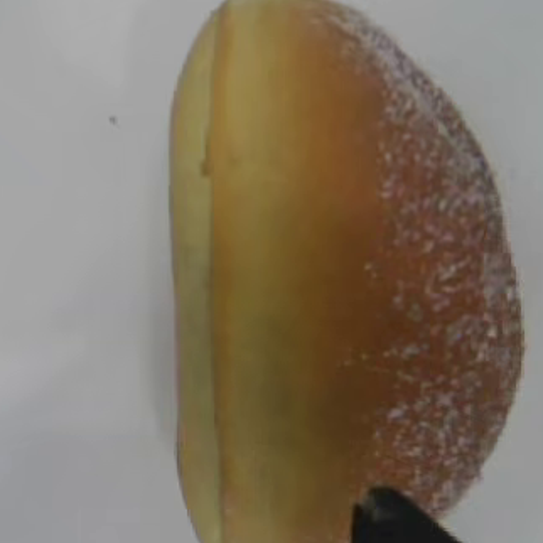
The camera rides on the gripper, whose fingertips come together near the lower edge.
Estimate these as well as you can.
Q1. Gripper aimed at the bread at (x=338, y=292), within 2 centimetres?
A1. Nope

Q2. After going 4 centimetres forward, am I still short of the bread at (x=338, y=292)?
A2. Nope

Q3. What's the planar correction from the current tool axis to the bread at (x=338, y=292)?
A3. Right: 2.9 centimetres and up: 2.7 centimetres

